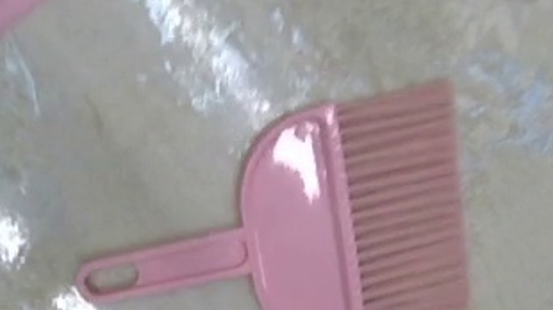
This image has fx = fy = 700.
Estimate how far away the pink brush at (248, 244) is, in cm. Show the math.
True size ≈ 19.3 cm
Endpoints: (80, 280), (460, 199)
Size in pixels = √((460 - 80)² + (280 - 199)²) = 389 px
Depth = focal length × true size / size in pixels = 700 × 19.3 / 389 = 34.7 cm
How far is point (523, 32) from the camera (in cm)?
34.7
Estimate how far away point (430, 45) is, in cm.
33.8
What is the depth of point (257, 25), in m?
0.32
